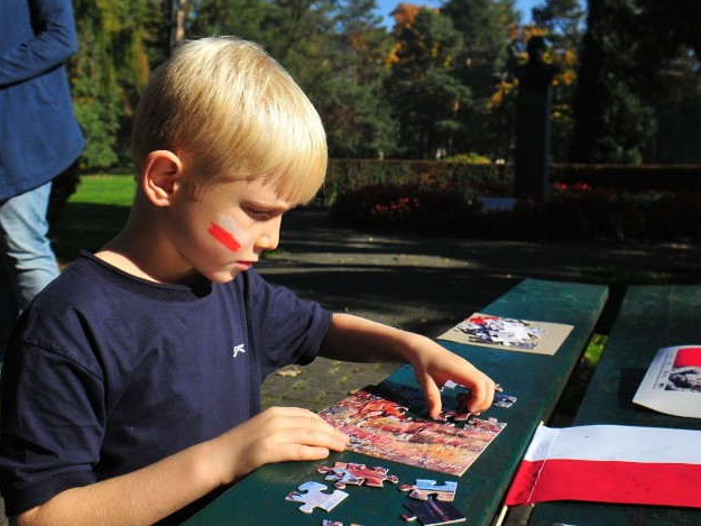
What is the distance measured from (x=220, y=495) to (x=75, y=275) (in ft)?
1.65

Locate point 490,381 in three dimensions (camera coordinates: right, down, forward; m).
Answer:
(0.33, 0.28, 1.75)

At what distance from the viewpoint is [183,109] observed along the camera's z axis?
1450 millimetres

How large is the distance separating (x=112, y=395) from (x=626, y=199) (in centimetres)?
1412

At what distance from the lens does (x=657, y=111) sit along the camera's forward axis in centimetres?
5490

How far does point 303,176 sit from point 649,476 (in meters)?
0.95

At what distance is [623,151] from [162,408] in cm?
3140

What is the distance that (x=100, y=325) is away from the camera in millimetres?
1401

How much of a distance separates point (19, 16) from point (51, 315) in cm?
286

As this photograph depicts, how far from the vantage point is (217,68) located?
1.47m

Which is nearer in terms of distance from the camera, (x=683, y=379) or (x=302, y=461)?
(x=302, y=461)

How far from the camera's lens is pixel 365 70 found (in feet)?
178

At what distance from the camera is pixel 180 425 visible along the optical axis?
5.15ft

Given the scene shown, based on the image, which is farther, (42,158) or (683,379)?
(42,158)

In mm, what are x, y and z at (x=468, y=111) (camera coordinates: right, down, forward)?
(8374, -10763, 52153)

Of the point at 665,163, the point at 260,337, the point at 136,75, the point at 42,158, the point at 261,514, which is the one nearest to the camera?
the point at 261,514

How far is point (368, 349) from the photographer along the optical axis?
2024 mm

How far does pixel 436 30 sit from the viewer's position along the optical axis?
5259 cm

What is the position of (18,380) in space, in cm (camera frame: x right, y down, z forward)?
(-56, 20, 130)

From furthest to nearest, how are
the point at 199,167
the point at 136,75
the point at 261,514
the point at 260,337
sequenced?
the point at 136,75 → the point at 260,337 → the point at 199,167 → the point at 261,514

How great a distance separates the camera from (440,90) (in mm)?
51006

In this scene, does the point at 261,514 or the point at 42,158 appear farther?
the point at 42,158

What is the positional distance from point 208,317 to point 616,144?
1226 inches
